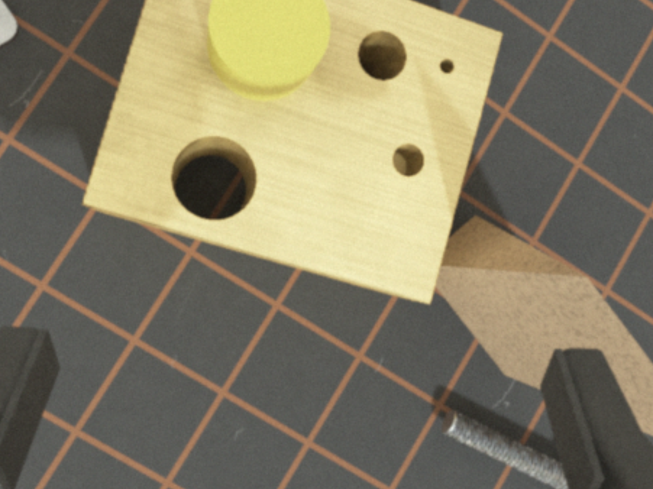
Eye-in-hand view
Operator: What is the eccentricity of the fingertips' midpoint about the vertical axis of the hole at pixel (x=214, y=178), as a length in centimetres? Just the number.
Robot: 4.6
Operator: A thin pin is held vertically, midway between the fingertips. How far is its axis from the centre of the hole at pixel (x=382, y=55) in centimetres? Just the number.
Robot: 9.3
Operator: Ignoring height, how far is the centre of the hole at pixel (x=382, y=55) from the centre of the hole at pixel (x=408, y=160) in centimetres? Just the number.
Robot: 3.5
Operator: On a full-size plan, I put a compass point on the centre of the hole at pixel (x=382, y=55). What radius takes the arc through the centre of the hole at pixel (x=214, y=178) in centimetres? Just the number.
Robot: 6.7
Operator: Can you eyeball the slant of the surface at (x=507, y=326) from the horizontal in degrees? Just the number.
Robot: 90
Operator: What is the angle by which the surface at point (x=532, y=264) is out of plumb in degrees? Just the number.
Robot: 0
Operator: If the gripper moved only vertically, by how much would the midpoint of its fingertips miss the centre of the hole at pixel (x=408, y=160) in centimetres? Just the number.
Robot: 6.9
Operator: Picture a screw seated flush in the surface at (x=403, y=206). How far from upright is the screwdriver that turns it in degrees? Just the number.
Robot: 0
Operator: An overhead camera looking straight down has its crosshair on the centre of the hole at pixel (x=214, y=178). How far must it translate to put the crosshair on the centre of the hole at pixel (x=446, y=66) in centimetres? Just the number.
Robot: 8.5
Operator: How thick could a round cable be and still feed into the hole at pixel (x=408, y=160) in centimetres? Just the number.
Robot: 1.1
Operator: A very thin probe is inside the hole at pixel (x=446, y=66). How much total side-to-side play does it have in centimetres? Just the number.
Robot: 0.5
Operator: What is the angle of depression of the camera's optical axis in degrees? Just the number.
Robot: 79
